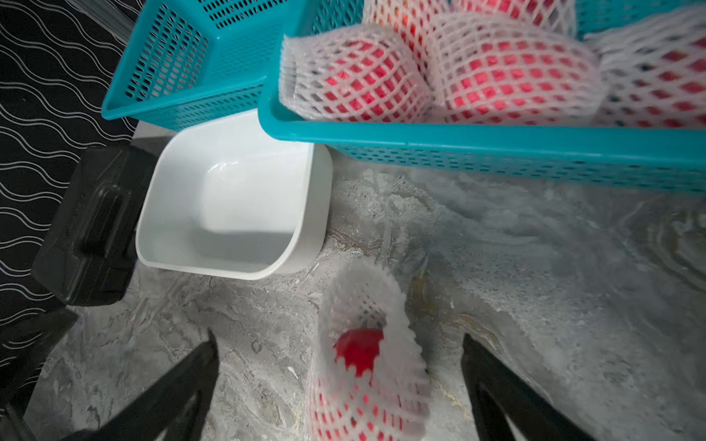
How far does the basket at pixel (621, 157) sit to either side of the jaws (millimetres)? 104 mm right
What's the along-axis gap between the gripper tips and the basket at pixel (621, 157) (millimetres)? about 30 mm
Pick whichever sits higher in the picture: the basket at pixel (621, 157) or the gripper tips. the basket at pixel (621, 157)
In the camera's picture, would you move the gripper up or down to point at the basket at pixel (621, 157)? up
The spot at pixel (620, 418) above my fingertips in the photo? no
